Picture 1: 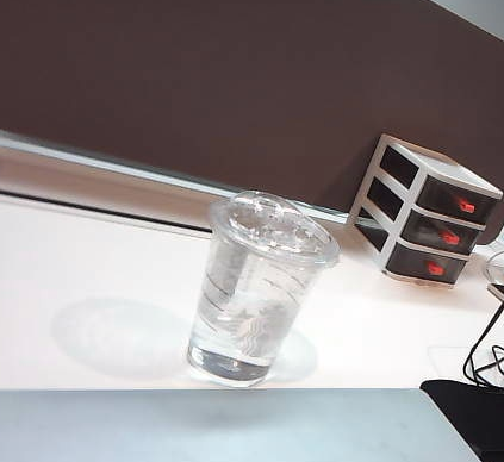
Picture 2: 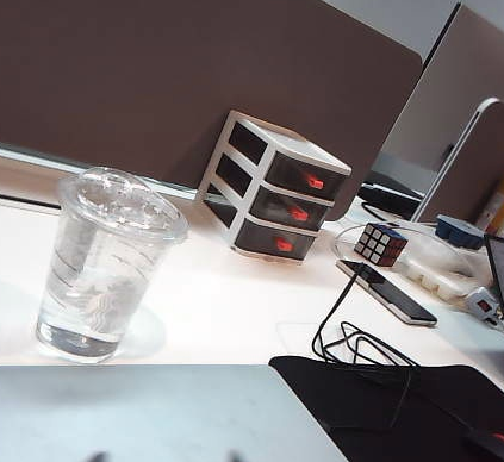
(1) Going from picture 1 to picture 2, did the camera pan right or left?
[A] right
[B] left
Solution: A
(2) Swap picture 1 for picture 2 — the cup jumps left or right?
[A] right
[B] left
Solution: B
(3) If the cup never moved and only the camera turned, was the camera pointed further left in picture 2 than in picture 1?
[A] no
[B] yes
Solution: A
